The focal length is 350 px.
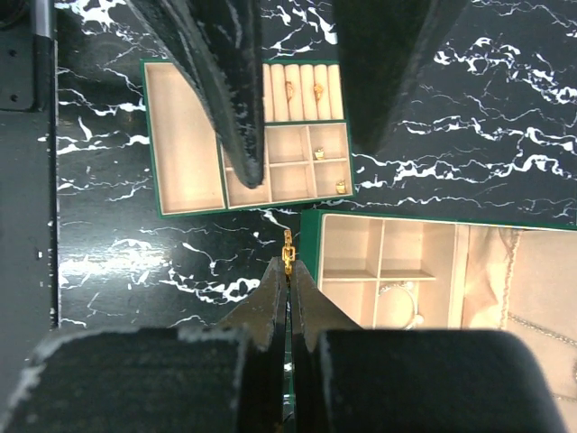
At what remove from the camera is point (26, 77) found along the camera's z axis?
32.0 cm

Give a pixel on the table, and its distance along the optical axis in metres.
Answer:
[135,225], 0.360 metres

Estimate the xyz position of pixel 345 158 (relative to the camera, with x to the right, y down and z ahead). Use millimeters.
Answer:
(61, -71, 405)

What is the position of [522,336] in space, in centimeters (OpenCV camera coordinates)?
(23.8, 12.0, 36.0)

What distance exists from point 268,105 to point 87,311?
0.920 feet

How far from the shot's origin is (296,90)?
0.384 m

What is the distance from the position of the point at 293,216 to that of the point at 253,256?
6.4 centimetres

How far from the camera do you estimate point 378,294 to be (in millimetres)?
405

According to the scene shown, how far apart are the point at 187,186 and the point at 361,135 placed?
0.290 metres

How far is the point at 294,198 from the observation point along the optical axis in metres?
0.403

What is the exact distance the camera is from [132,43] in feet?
1.157

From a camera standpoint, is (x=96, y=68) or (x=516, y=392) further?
(x=96, y=68)

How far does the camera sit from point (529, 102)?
0.505 metres

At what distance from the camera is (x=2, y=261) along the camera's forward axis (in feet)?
1.067

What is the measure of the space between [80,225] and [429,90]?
438 millimetres

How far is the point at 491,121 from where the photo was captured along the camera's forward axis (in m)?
0.487

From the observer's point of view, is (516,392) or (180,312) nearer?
(516,392)

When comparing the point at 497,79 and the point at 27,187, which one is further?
the point at 497,79
